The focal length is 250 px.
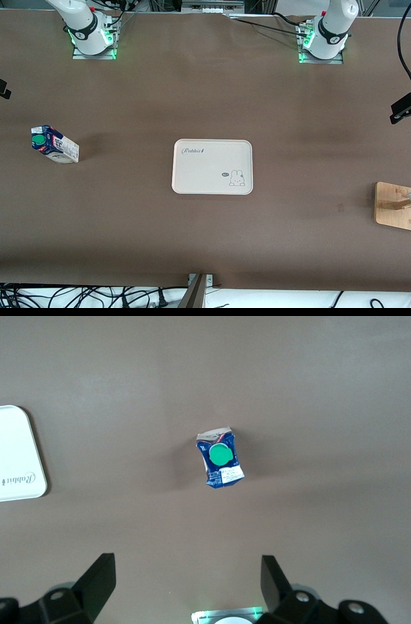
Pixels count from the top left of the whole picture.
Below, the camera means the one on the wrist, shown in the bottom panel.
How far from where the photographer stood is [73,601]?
0.11 metres

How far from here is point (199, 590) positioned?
66.7cm

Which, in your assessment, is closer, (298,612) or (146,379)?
(298,612)

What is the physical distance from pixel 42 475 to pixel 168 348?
423mm

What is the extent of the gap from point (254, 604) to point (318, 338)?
2.193ft

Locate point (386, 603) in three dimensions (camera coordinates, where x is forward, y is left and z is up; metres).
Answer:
(0.662, -0.481, -0.355)

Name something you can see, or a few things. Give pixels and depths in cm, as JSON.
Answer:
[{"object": "carton", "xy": [219, 459], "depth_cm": 37.6}]

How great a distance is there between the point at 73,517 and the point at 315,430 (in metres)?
0.62

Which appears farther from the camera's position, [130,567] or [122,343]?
[130,567]

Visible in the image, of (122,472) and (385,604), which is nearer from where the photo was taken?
(122,472)

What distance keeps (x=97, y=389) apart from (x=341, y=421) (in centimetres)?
55.0

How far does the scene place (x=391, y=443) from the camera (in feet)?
1.84

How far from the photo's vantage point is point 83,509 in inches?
24.34

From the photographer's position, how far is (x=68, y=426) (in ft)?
1.87

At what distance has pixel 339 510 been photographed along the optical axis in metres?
0.60

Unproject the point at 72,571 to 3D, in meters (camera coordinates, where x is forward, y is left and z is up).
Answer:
(0.662, 0.362, -0.269)

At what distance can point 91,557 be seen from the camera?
65.1cm

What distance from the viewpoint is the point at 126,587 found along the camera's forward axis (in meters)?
0.67
